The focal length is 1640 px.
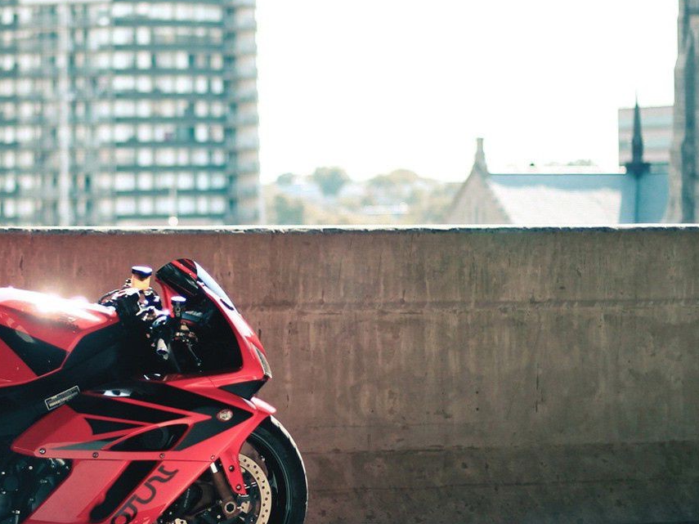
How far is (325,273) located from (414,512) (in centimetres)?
126

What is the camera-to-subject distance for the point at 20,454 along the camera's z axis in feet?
21.0

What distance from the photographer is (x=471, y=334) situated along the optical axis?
847cm

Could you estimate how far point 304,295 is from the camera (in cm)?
820

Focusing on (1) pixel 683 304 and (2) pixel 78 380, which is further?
(1) pixel 683 304

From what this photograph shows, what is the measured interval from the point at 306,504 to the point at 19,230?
1848 millimetres

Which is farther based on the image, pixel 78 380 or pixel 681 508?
pixel 681 508

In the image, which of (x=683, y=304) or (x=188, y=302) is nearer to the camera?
(x=188, y=302)

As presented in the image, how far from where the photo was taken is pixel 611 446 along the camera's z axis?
862cm

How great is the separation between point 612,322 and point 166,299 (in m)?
2.94

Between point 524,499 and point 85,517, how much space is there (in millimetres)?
2726

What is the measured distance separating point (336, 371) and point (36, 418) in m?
2.12

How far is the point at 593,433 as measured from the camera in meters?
8.61

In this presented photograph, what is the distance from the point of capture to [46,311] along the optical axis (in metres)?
6.47

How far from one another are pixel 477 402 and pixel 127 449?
244cm

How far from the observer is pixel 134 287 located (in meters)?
6.69

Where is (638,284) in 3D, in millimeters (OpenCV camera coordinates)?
(1516, 122, 8810)

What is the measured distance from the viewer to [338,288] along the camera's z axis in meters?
8.25

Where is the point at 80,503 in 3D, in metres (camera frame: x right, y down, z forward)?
(-1.07, 0.96, 6.43)

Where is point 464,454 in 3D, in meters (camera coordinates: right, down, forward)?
(0.58, 0.97, 8.35)

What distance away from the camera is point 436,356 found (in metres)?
8.39
